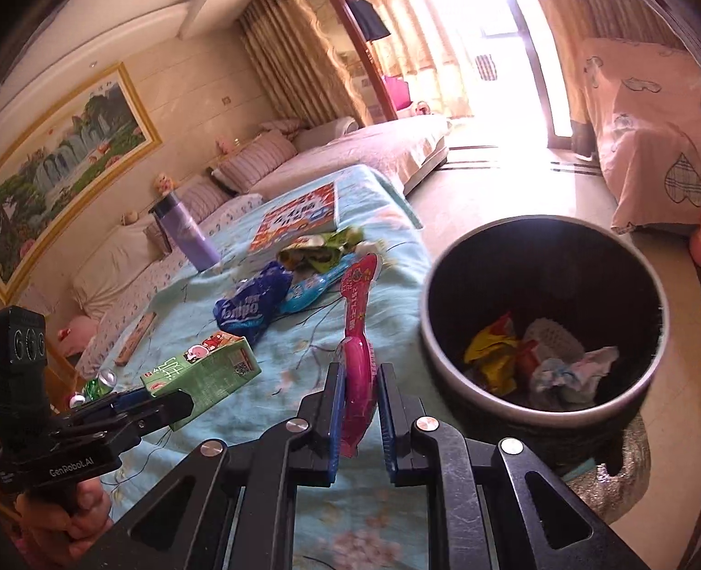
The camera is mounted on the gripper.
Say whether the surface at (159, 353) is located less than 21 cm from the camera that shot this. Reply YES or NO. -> NO
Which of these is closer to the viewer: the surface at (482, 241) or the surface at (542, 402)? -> surface at (542, 402)
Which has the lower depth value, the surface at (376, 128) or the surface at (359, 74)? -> surface at (376, 128)
